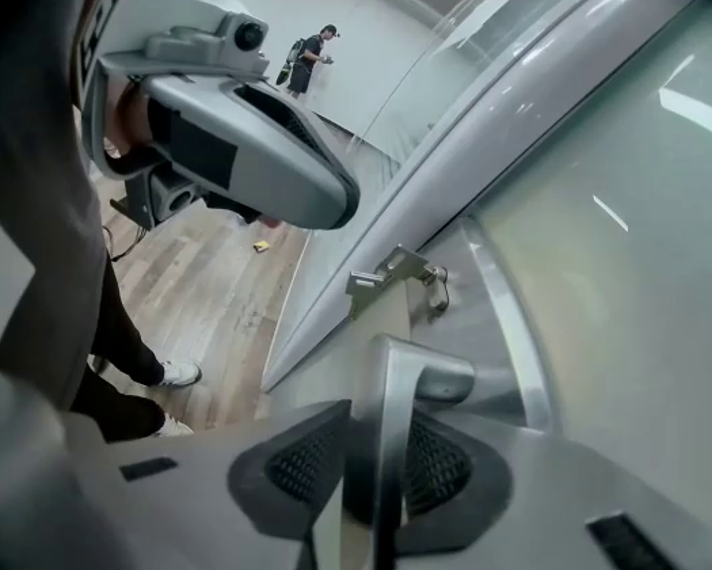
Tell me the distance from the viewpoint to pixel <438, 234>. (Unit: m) approx. 0.181 m
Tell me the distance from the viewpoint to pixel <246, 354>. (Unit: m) approx. 1.223 m
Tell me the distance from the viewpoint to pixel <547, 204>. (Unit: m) approx. 0.099 m
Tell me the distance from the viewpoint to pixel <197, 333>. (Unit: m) approx. 1.195 m
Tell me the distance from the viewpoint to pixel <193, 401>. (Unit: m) approx. 0.948 m
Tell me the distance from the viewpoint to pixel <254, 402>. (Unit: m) approx. 1.063 m
